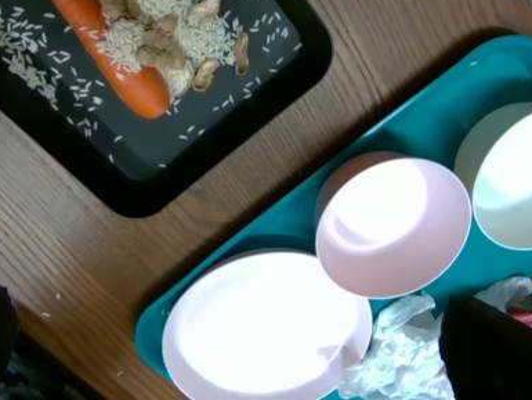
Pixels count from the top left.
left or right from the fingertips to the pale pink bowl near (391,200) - right
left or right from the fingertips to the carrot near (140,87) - left
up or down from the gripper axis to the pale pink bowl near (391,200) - down
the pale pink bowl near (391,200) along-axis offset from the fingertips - 23.8 cm
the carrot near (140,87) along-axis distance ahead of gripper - 20.8 cm
